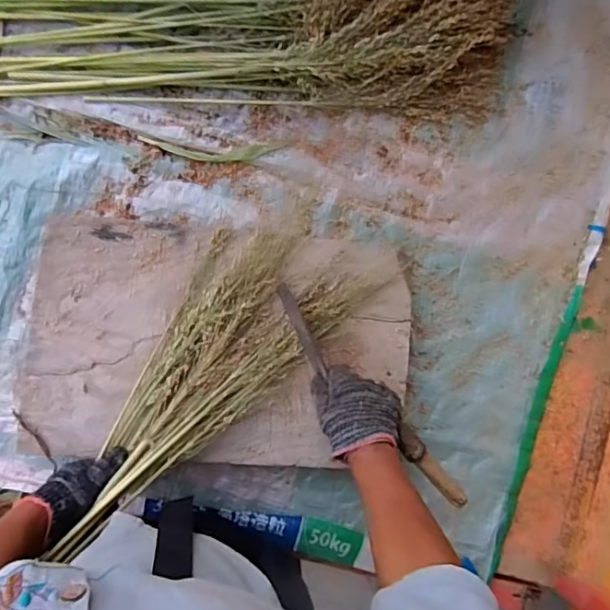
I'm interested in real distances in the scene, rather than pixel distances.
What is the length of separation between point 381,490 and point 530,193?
521 millimetres

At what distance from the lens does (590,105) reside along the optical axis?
794mm

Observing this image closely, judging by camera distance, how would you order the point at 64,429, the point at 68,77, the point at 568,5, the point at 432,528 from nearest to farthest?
the point at 432,528 < the point at 64,429 < the point at 68,77 < the point at 568,5

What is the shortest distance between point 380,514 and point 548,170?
1.911ft

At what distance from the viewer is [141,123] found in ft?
2.374

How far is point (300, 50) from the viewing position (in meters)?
0.692

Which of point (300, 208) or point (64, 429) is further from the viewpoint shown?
point (300, 208)

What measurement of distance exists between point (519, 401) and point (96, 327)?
58.6cm

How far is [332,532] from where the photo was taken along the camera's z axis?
0.705m

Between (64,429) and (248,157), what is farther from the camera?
(248,157)

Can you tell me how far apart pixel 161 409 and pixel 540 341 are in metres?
0.538

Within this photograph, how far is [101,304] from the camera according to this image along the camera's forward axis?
0.658 m

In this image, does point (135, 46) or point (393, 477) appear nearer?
point (393, 477)

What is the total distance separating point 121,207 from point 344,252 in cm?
31.4

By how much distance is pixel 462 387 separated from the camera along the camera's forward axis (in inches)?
29.07

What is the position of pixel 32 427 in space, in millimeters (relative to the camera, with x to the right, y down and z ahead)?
(-337, 151, 639)

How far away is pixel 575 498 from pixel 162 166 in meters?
0.753

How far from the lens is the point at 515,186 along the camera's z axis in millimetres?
776

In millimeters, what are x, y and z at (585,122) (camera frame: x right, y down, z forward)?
(429, -280, 791)

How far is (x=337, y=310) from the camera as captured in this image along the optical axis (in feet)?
2.234

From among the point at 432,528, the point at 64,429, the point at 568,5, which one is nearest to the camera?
the point at 432,528

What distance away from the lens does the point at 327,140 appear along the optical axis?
2.455 feet

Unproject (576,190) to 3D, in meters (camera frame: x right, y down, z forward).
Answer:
(0.406, -0.172, 0.774)
